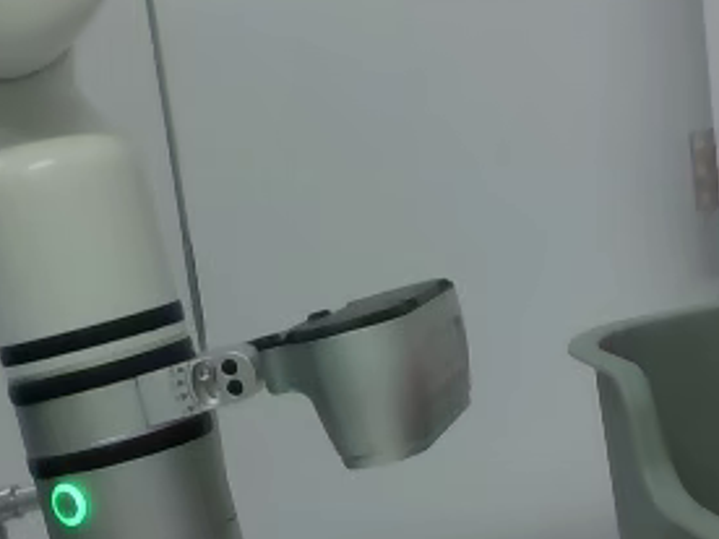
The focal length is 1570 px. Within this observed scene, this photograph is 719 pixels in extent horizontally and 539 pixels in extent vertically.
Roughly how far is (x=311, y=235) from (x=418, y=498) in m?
0.17

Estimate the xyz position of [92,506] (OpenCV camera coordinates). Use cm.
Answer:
(-8.3, 7.4, 48.6)

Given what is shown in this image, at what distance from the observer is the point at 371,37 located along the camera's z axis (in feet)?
2.79

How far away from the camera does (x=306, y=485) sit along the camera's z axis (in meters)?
0.88

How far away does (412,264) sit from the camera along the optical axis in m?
0.88

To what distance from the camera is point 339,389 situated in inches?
19.13

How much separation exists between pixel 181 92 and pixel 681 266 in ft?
1.00

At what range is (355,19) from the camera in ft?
2.78

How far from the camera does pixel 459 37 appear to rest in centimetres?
86.4

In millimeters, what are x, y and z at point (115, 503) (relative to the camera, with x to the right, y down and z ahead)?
(-76, 73, 485)

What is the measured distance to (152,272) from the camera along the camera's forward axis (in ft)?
1.64

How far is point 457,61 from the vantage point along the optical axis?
2.842 ft

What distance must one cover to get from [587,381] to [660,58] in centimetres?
18.6

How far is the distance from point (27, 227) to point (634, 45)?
1.608ft

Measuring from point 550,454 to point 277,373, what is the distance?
0.45 metres

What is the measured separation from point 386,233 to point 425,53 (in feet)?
0.33

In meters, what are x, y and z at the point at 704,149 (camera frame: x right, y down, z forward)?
(0.190, -0.066, 0.892)

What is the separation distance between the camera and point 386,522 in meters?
0.90
